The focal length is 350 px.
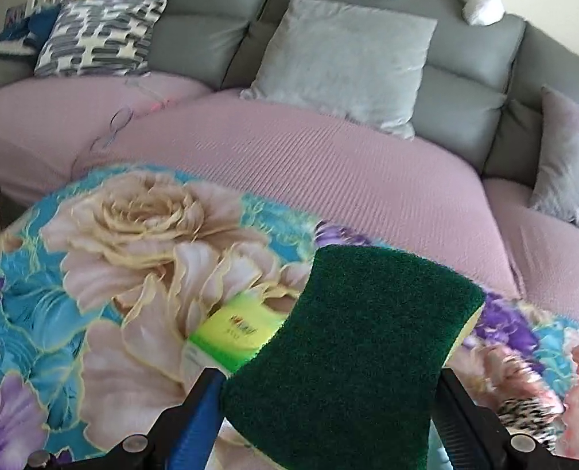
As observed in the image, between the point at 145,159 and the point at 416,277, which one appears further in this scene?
the point at 145,159

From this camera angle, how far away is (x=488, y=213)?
0.61m

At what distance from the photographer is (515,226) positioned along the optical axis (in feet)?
2.02

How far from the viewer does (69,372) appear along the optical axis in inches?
8.23

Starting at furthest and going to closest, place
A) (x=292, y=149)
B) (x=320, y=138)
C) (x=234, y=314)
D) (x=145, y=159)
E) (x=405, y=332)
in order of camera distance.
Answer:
1. (x=320, y=138)
2. (x=292, y=149)
3. (x=145, y=159)
4. (x=234, y=314)
5. (x=405, y=332)

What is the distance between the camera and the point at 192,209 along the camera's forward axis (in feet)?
1.28

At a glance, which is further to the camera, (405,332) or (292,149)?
(292,149)

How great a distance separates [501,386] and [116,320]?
12.41 inches

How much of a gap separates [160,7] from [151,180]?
95.0 centimetres

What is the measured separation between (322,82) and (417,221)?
0.45m

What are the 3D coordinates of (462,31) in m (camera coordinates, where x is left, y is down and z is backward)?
(-0.466, -0.605, -0.801)

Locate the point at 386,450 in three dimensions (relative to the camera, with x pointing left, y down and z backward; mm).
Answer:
(-26, 59, -81)

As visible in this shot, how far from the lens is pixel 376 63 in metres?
0.76

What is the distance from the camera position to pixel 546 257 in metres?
0.51

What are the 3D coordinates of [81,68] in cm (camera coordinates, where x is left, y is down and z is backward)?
(62.2, -51.3, -83.2)

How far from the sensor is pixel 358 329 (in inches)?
4.56

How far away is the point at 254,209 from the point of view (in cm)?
41.6

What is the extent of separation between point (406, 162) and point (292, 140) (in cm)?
21.8

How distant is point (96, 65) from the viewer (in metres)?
0.84

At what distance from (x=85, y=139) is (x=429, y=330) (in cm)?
70.2

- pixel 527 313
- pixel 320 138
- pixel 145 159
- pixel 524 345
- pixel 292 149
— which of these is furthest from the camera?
pixel 320 138

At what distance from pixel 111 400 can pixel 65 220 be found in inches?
8.64

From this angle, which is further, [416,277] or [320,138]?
[320,138]
